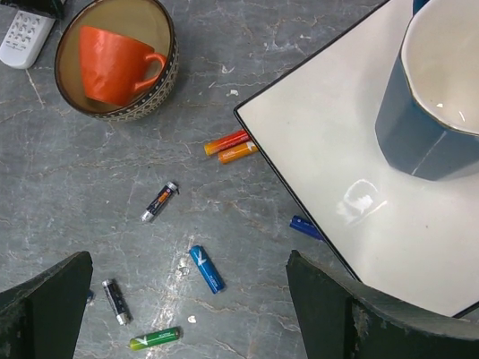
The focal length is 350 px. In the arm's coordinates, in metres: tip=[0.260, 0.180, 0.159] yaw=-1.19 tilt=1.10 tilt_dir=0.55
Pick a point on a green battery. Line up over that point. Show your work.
Green battery: pixel (169, 335)
Spot straight below the gripper: (245, 269)
Error right in the image ~ -0.063 m
Error up in the image ~ -0.053 m
Image right, in the arm's axes = (cos(yaw), sin(yaw)) = (cos(-1.19), sin(-1.19)) = (0.372, -0.928)
Image up, in the arm's axes = (-sin(yaw), cos(yaw)) = (0.928, 0.372)
Move = error right * image right + error up * image up = -0.063 * (0.372, -0.928) + (-0.053) * (0.928, 0.372) = (-0.073, 0.039) m
Target = tip + move = (0.260, 0.180) + (-0.073, 0.039) = (0.187, 0.219) m
Distance to move = sqrt((-0.073)**2 + 0.039**2) = 0.083 m
Lined up before the move (within 0.02 m)? 0.083 >= 0.02, so no
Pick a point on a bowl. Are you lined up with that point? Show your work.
Bowl: pixel (141, 20)
Spot straight below the gripper: (245, 269)
Error right in the image ~ -0.072 m
Error up in the image ~ 0.213 m
Image right, in the arm's axes = (cos(yaw), sin(yaw)) = (cos(-1.19), sin(-1.19)) = (0.372, -0.928)
Image up, in the arm's axes = (-sin(yaw), cos(yaw)) = (0.928, 0.372)
Move = error right * image right + error up * image up = -0.072 * (0.372, -0.928) + 0.213 * (0.928, 0.372) = (0.171, 0.146) m
Target = tip + move = (0.260, 0.180) + (0.171, 0.146) = (0.431, 0.326) m
Distance to move = sqrt(0.171**2 + 0.146**2) = 0.225 m
Lined up (within 0.02 m)? 0.225 >= 0.02, so no
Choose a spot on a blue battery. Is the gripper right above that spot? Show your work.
Blue battery: pixel (197, 251)
Spot straight below the gripper: (245, 269)
Error right in the image ~ -0.038 m
Error up in the image ~ 0.015 m
Image right, in the arm's axes = (cos(yaw), sin(yaw)) = (cos(-1.19), sin(-1.19)) = (0.372, -0.928)
Image up, in the arm's axes = (-sin(yaw), cos(yaw)) = (0.928, 0.372)
Move = error right * image right + error up * image up = -0.038 * (0.372, -0.928) + 0.015 * (0.928, 0.372) = (0.000, 0.041) m
Target = tip + move = (0.260, 0.180) + (0.000, 0.041) = (0.260, 0.221) m
Distance to move = sqrt(0.000**2 + 0.041**2) = 0.041 m
Lined up (within 0.02 m)? 0.041 >= 0.02, so no
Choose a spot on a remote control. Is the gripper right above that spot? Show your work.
Remote control: pixel (29, 29)
Spot straight below the gripper: (245, 269)
Error right in the image ~ -0.216 m
Error up in the image ~ 0.259 m
Image right, in the arm's axes = (cos(yaw), sin(yaw)) = (cos(-1.19), sin(-1.19)) = (0.372, -0.928)
Image up, in the arm's axes = (-sin(yaw), cos(yaw)) = (0.928, 0.372)
Move = error right * image right + error up * image up = -0.216 * (0.372, -0.928) + 0.259 * (0.928, 0.372) = (0.160, 0.297) m
Target = tip + move = (0.260, 0.180) + (0.160, 0.297) = (0.420, 0.477) m
Distance to move = sqrt(0.160**2 + 0.297**2) = 0.337 m
Lined up (within 0.02 m)? 0.337 >= 0.02, so no
